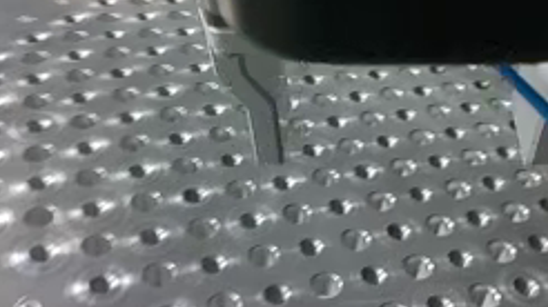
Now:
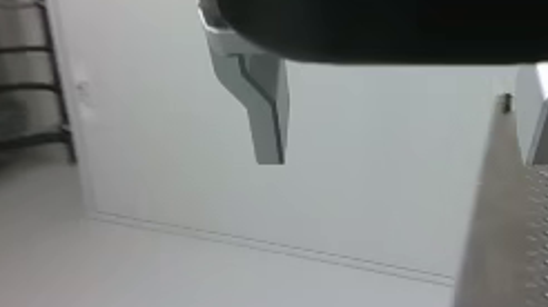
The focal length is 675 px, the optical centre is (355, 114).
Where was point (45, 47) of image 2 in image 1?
out of view
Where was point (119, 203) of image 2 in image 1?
out of view
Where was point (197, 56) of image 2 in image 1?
out of view
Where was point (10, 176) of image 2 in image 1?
out of view
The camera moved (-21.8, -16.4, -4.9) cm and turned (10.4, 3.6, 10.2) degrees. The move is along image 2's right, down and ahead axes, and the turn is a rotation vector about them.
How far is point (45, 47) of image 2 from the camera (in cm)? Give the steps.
Same point in image 1: out of view, so can't triangulate
Estimated depth ≈ 177.9 cm
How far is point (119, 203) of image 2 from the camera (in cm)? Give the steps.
Same point in image 1: out of view, so can't triangulate
Estimated depth ≈ 167.6 cm
